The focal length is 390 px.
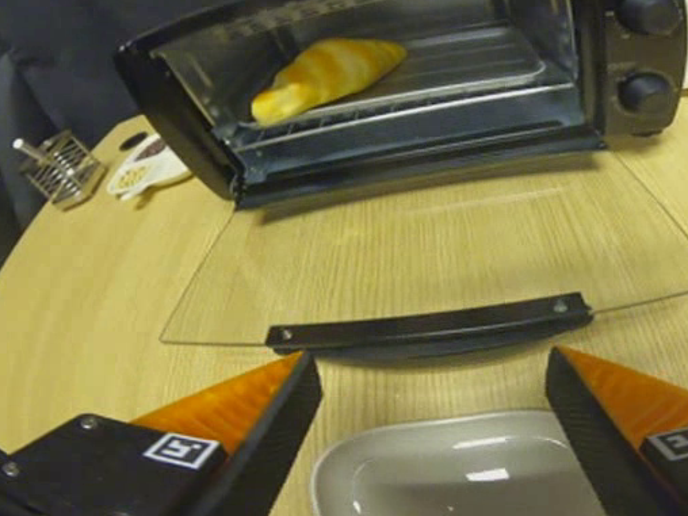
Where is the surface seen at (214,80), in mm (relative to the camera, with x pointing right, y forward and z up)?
(-133, 325, 175)

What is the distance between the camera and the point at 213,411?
108 mm

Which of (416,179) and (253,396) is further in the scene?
(416,179)

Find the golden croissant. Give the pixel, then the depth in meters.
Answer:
[327,77], 0.341 meters

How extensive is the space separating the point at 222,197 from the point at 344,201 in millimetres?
139

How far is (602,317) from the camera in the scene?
19.7 centimetres

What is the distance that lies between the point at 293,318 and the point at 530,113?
0.27 metres

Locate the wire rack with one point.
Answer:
(486, 69)

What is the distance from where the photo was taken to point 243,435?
0.316 feet

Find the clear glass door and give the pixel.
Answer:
[439, 253]

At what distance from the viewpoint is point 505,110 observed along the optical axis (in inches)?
11.81

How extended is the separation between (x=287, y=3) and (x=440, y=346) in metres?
0.26

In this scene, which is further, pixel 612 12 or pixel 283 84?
pixel 283 84

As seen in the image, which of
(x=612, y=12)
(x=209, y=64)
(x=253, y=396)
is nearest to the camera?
(x=253, y=396)

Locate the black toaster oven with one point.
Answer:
[419, 62]

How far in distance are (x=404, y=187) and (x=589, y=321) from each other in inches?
7.40

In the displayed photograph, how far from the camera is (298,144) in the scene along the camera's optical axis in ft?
1.17

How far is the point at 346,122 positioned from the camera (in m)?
0.34

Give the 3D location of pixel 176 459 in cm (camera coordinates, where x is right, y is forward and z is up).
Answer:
(-4.2, 7.3, -4.9)

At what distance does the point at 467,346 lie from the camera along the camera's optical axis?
0.21 meters

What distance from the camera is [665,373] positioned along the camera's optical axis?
155 mm

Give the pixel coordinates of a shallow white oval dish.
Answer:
(462,497)
